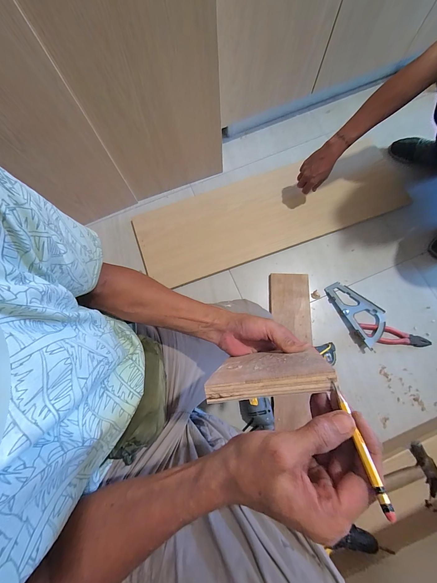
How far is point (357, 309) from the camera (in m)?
0.75
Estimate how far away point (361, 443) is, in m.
0.20
